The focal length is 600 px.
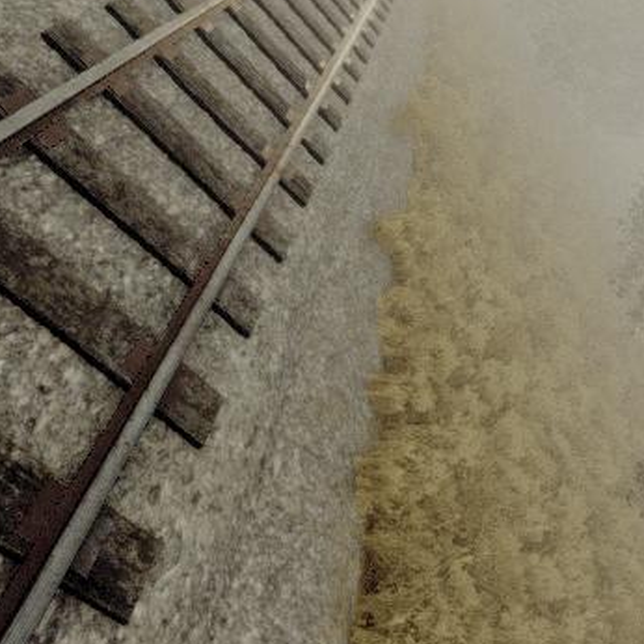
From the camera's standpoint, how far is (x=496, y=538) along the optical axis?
20.5ft

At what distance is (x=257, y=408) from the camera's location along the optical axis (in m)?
4.19

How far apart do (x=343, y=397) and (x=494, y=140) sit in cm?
1185

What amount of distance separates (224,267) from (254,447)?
1245mm

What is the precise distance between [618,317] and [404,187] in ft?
34.0

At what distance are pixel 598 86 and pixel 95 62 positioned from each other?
34.5 metres

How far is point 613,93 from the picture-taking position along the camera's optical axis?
3313cm

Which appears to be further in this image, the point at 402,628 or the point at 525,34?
the point at 525,34

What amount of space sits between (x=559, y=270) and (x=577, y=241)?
2937 millimetres

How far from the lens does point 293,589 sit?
3874 millimetres

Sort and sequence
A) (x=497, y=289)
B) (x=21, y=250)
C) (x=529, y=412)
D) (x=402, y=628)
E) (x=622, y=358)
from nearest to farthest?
(x=21, y=250), (x=402, y=628), (x=529, y=412), (x=497, y=289), (x=622, y=358)

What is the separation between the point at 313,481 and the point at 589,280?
507 inches

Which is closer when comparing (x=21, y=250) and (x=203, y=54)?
(x=21, y=250)

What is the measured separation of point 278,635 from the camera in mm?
3652

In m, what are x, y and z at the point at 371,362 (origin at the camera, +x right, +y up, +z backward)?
(0.48, -0.36, -5.87)

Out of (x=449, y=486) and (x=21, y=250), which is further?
(x=449, y=486)

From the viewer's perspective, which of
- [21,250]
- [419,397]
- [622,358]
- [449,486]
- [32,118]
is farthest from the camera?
[622,358]

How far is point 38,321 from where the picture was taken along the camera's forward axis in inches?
126

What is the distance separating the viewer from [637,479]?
10.9 m

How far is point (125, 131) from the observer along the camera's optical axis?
4.42 metres

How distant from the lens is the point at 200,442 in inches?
141

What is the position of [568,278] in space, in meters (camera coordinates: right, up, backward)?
(5.90, 1.10, -14.25)

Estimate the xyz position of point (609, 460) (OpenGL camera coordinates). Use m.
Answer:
(4.73, -2.23, -10.07)
